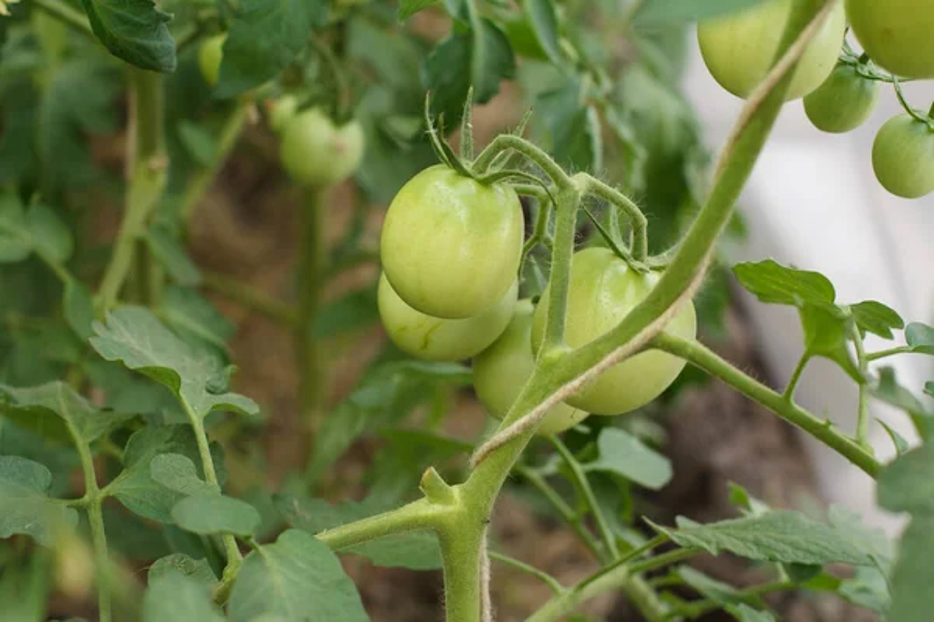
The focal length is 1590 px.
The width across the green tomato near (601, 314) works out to 5.4cm.
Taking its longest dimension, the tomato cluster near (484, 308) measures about 10.6cm.
